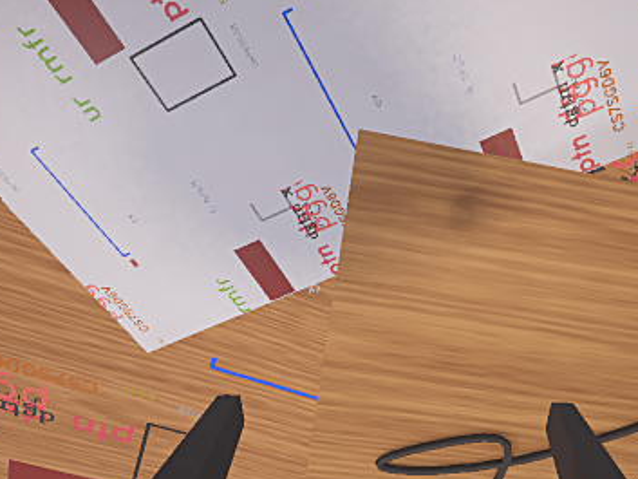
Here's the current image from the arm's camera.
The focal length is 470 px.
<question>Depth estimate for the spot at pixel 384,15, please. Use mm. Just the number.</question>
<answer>122</answer>
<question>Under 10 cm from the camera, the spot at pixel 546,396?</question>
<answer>No</answer>
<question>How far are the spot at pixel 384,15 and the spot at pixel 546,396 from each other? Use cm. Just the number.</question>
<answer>15.1</answer>
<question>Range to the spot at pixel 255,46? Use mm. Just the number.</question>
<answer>131</answer>
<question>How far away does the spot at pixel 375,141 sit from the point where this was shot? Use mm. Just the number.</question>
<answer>138</answer>
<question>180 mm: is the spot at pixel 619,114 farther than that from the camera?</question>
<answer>No</answer>
